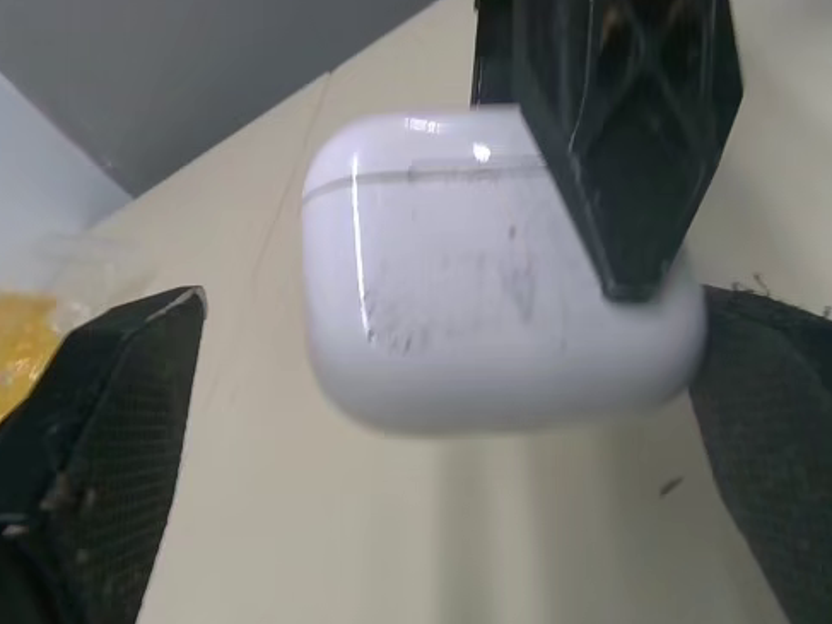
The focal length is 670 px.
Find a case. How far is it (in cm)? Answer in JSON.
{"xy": [496, 265], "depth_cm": 8.0}
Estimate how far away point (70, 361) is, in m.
0.07
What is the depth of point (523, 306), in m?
0.08
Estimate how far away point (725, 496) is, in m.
0.08
